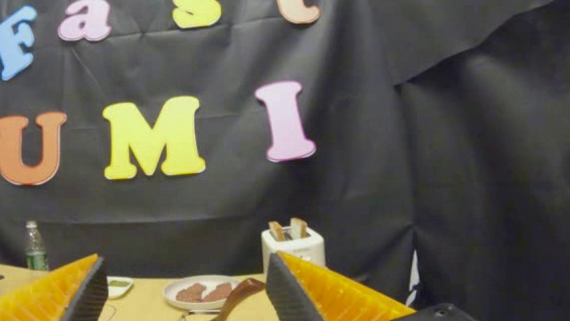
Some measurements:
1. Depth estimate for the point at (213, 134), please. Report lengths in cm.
Maybe 114.2cm.
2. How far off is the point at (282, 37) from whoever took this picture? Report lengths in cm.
The point at (282, 37) sits about 122.3cm away.
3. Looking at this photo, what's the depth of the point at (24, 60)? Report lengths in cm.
Around 98.2cm.
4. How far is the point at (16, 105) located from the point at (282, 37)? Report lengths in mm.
That's roughly 1172mm.
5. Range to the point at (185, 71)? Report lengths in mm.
About 1157mm from the camera.
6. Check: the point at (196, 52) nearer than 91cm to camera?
No.
